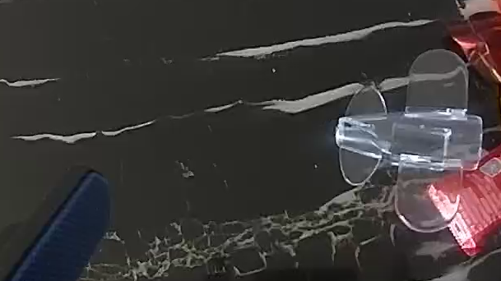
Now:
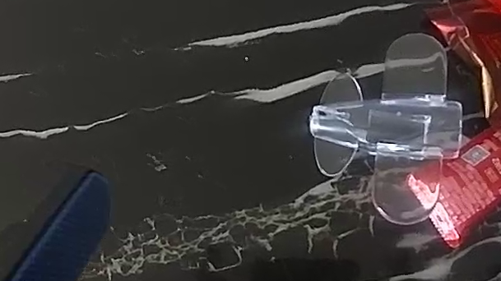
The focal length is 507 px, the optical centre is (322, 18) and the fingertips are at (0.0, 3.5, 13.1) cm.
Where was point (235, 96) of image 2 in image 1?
[262, 106]
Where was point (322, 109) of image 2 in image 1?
[347, 121]
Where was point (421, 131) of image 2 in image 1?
[441, 144]
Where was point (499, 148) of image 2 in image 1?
out of view
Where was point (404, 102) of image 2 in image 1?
[426, 115]
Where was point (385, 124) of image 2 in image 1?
[408, 136]
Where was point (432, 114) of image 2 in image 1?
[452, 127]
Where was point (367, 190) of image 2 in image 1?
[389, 199]
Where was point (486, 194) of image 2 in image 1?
out of view
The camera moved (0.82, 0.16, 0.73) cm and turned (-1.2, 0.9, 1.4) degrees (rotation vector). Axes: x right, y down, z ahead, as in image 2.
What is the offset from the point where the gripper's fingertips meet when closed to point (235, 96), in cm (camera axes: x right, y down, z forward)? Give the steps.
Same point in image 1: (262, 106)
Lens distortion: small
Corrected for the turn = (262, 106) rotated by (1.2, -0.9, -1.4) degrees = (256, 97)
Parallax in x = 256 - 235 = 21 px
Pixels from centre = 256 - 322 = -66 px
Depth = (focal length * move right - pixels from centre * move ahead) / parallax = (507 * 0.82 - (-66) * 0.73) / 21 = (415.74 - (-48.18)) / 21 = 463.92 / 21 = 22.1 cm
Right of the camera = (x - centre x) * depth / focal length = (235 - 322) * 22.1 / 507 = -3.8 cm
Down from the camera = (y - centre y) * depth / focal length = (96 - 18) * 22.1 / 507 = 3.4 cm
From the fingertips = (right, down, depth) - fingertips = (-3.8, 3.4, 22.1) - (0.0, 3.5, 13.1) = (-3.8, -0.1, 9.0) cm
Is that point where the fingertips would close? no
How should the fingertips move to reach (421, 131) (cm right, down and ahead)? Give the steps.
Same point in image 1: (441, 144)
Lens distortion: too large to triangulate
Depth ≈ 19.0 cm
Right of the camera ≈ 3.9 cm
Down from the camera ≈ 4.4 cm
From the fingertips = (right, down, depth) - fingertips = (3.9, 4.4, 19.0) - (0.0, 3.5, 13.1) = (3.9, 0.9, 5.9) cm
Is that point where the fingertips would close? no
